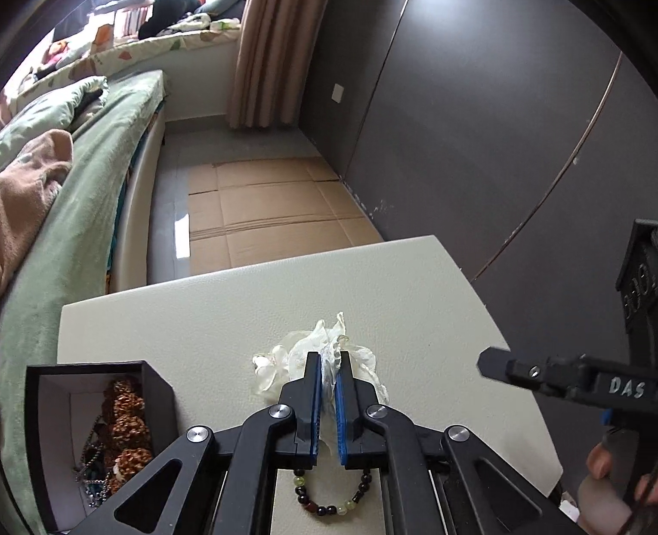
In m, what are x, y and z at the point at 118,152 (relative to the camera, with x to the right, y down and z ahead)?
(-0.435, -0.254, 0.383)

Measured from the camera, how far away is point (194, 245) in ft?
2.563

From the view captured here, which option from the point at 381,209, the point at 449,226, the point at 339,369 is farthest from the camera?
the point at 381,209

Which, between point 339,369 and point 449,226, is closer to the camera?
point 339,369

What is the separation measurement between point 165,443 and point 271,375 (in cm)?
8.0

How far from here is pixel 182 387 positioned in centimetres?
15.4

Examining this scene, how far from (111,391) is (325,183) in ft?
3.790

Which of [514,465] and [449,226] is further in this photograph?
[449,226]

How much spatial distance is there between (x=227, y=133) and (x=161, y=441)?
1586 millimetres

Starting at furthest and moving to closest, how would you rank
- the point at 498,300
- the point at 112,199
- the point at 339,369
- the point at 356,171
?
the point at 356,171 → the point at 498,300 → the point at 112,199 → the point at 339,369

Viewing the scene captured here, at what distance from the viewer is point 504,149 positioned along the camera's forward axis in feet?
1.591

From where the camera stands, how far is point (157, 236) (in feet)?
2.523

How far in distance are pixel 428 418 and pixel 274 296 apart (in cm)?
16.6

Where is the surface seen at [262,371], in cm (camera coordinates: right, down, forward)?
(-4.2, 6.5, 15.3)

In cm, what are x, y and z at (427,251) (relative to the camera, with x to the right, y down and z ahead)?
(11.7, -2.0, 30.3)

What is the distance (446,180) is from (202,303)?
0.703 meters

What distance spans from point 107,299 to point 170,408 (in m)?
0.122

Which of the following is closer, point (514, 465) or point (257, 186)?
point (514, 465)

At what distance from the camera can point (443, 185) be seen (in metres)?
0.687

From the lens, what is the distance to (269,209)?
96.1 centimetres

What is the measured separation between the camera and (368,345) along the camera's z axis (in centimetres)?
21.2

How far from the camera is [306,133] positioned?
1439mm

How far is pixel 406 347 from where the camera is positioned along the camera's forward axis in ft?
0.715
